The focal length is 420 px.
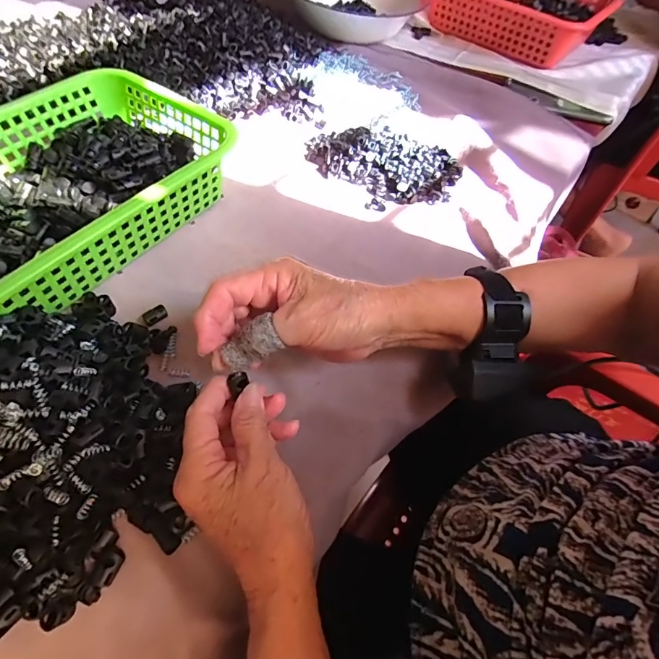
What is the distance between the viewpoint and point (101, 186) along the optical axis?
1.324 ft

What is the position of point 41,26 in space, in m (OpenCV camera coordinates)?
(-0.473, -0.500, 0.692)

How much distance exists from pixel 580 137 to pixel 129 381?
2.187 feet

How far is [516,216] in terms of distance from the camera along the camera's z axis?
48.0 cm

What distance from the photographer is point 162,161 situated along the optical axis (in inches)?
16.94

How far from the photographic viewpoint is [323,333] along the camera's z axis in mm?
266

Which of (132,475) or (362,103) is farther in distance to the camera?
(362,103)

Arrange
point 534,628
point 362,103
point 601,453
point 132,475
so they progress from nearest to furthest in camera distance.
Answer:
point 534,628 → point 132,475 → point 601,453 → point 362,103

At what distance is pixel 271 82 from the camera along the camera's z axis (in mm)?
591

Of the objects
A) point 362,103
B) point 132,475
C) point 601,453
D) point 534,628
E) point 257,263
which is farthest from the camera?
point 362,103

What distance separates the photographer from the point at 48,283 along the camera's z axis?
1.109ft

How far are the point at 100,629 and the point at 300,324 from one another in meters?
0.21

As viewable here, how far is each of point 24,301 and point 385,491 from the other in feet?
1.35

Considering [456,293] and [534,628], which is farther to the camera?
[456,293]

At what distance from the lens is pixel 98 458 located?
0.920 feet

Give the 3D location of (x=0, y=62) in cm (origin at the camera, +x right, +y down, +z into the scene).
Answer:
(-43.3, -35.2, 55.6)

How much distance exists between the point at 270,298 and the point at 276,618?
0.577 feet

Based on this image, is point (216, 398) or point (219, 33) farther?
point (219, 33)

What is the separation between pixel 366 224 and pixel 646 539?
0.35 meters

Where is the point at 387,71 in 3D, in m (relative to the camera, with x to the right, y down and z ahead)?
(0.095, -0.420, 0.672)

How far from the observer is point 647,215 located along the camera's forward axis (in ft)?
4.84

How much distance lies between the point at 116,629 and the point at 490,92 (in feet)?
2.42

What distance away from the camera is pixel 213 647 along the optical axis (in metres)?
0.25
